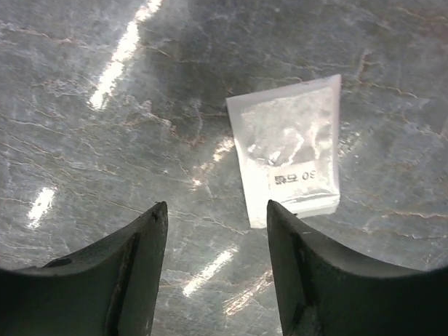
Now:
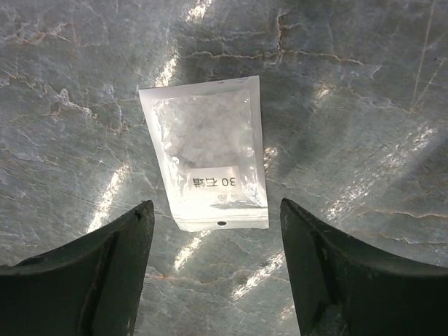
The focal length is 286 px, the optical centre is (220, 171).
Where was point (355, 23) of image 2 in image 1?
[419, 66]
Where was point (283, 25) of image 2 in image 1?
[366, 62]
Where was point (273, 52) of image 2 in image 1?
[352, 82]
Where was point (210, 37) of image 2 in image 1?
[304, 65]
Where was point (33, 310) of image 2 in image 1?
on the gripper
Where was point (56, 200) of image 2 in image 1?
[102, 210]
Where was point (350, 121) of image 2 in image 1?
[396, 141]
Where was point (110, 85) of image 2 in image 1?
[197, 100]
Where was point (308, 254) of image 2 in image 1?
on the gripper
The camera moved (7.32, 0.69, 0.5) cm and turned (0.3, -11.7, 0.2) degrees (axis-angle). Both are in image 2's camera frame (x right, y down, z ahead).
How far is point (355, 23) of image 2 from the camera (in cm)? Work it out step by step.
Match in image 1: (419, 66)
Lens distortion: small
With the camera's turn undone = (419, 66) rotated by (-0.3, 11.7, -0.2) degrees = (521, 47)
Parallax in x = 521 − 355 = 166 px
Pixels from centre = 521 − 220 = 301 px
Depth = (focal length × move right − pixels from centre × move ahead) / parallax = (286 × 7.32 − 301 × 0.5) / 166 = (2093.52 − 150.5) / 166 = 1943.02 / 166 = 11.7 cm
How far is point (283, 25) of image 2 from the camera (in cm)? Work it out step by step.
Match in image 1: (366, 62)
Lens distortion: small
With the camera's turn undone = (366, 62) rotated by (-0.3, 11.7, -0.2) degrees = (449, 48)
Parallax in x = 449 − 283 = 166 px
Pixels from centre = 449 − 220 = 229 px
Depth = (focal length × move right − pixels from centre × move ahead) / parallax = (286 × 7.32 − 229 × 0.5) / 166 = (2093.52 − 114.5) / 166 = 1979.02 / 166 = 11.9 cm
